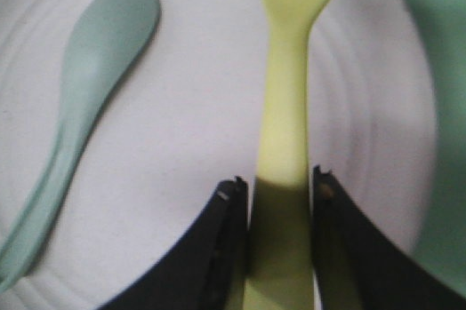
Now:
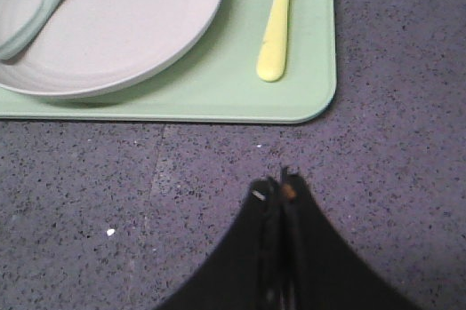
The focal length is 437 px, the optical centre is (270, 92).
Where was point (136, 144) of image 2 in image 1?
out of view
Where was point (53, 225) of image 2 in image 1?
out of view
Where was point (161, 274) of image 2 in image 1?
out of view
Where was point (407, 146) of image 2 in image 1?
out of view
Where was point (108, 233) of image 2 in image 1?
out of view
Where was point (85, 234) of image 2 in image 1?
out of view
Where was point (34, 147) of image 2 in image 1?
out of view
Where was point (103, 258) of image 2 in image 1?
out of view
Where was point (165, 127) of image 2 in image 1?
out of view
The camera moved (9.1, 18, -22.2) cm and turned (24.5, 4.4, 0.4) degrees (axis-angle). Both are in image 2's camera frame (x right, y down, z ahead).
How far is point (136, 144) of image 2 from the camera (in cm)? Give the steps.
In image 1: out of view, so can't triangulate
Depth by eye: about 32.1 cm
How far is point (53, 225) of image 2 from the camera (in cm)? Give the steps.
In image 1: out of view, so can't triangulate
Depth by eye: about 29.1 cm
